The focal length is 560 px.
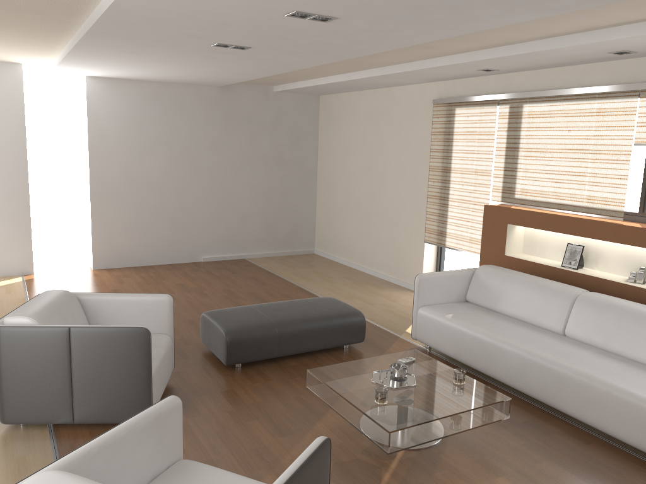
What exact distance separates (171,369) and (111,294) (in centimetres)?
68

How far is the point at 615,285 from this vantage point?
4573 mm

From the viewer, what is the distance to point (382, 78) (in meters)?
6.28

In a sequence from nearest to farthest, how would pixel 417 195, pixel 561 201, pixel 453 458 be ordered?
pixel 453 458
pixel 561 201
pixel 417 195

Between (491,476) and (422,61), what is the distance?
384cm

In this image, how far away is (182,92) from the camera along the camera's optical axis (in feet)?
25.2

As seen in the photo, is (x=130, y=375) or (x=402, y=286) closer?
(x=130, y=375)

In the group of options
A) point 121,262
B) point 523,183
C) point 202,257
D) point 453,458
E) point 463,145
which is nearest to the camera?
point 453,458

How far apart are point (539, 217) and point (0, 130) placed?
243 inches

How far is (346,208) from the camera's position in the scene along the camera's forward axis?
8.25 meters

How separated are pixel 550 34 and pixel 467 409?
274 cm

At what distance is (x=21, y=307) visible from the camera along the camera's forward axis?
3431 mm

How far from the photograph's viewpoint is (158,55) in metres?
5.16

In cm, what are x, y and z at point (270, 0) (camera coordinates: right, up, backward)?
(-28, 131, -303)

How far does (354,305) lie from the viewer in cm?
624

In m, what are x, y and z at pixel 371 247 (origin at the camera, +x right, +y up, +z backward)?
(0.67, -0.08, -7.76)

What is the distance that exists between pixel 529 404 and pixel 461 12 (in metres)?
2.65

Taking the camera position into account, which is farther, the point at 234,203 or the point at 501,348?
the point at 234,203

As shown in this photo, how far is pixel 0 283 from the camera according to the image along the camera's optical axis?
662 centimetres

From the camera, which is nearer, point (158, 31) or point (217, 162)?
point (158, 31)

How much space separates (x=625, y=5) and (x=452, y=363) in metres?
2.84

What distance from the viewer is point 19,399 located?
10.8 feet

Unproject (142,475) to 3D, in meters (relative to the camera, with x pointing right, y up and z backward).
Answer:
(-0.72, -0.93, -2.24)
